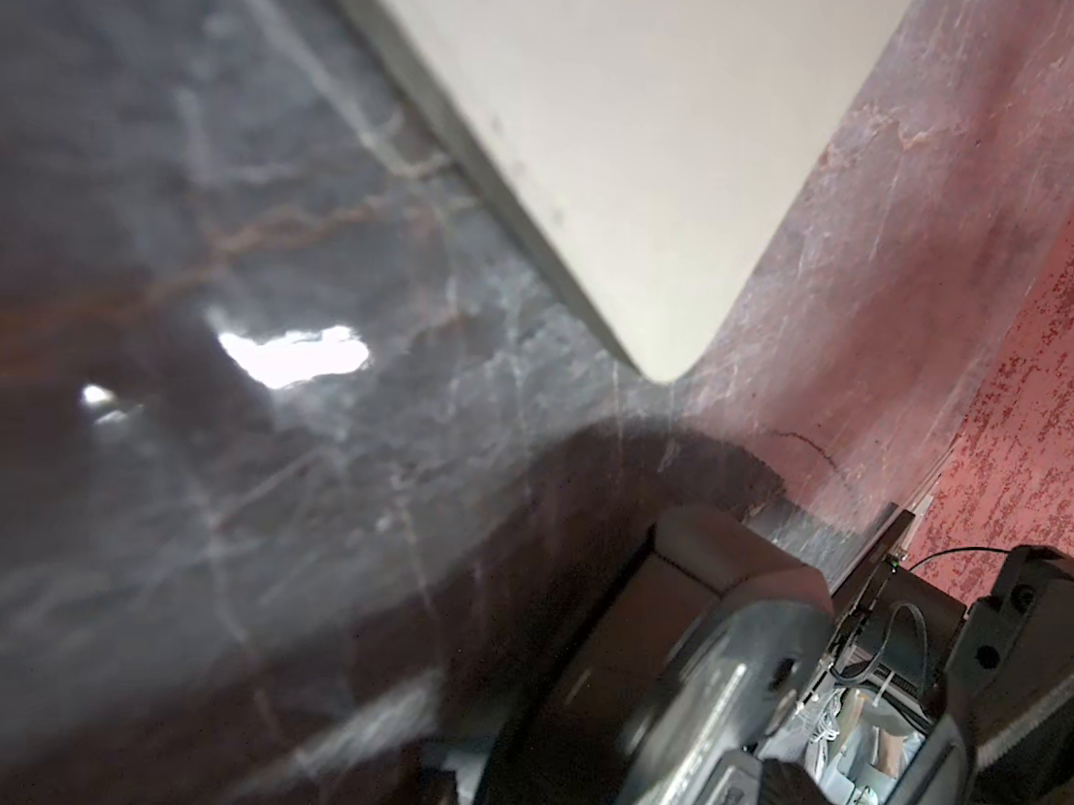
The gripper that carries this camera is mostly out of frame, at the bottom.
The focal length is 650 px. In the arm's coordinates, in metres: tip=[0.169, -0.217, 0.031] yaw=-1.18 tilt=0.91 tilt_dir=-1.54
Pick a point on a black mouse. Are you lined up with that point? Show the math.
Black mouse: pixel (623, 726)
Spot straight below the gripper: (609, 796)
Offset right in the picture ≈ 0.001 m
Offset up in the picture ≈ 0.021 m
Picture right, in the arm's axes = (cos(yaw), sin(yaw)) = (cos(-1.18), sin(-1.18)) = (0.381, -0.925)
Picture up, in the arm's axes = (-sin(yaw), cos(yaw)) = (0.925, 0.381)
Move = offset right · picture right + offset up · picture up = 0.001 · (0.381, -0.925) + 0.021 · (0.925, 0.381) = (0.020, 0.007) m
Target = tip + move = (0.169, -0.217) + (0.020, 0.007) = (0.189, -0.210) m
Length of the move = √(0.020² + 0.007²) = 0.021 m
Lined up (within 0.02 m)? 0.021 ≥ 0.02, so no
